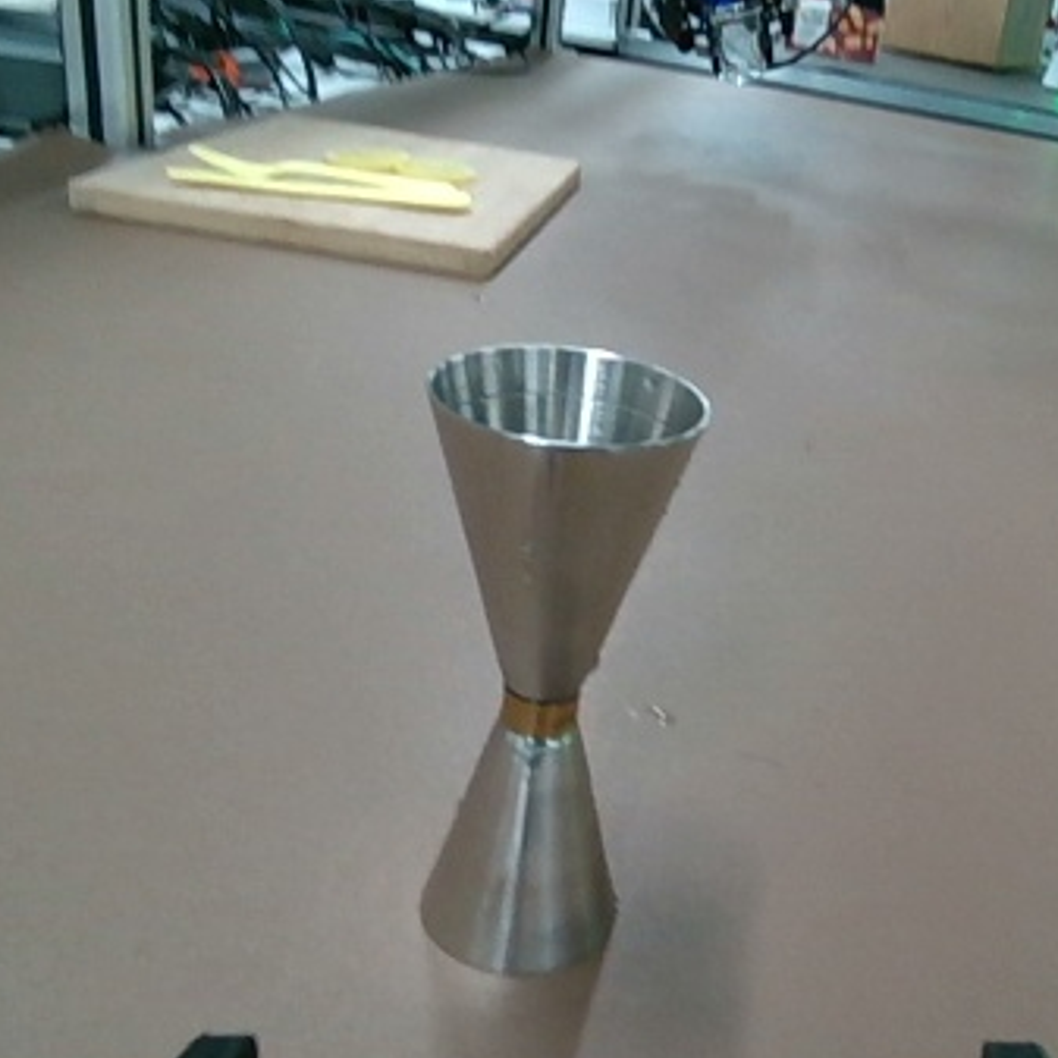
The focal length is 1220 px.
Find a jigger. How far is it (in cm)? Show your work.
Location: (519, 902)
Edges: (559, 966), (570, 351)
Size in the image = sqrt((570 - 559)^2 + (966 - 351)^2) = 615 px
Real size: about 12.0 cm
Distance = focal length * real size / size in the image = 1220 * 12.0 / 615 = 23.8 cm
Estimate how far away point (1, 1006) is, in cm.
21.5
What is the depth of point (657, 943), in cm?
25.5
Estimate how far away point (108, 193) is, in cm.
67.3
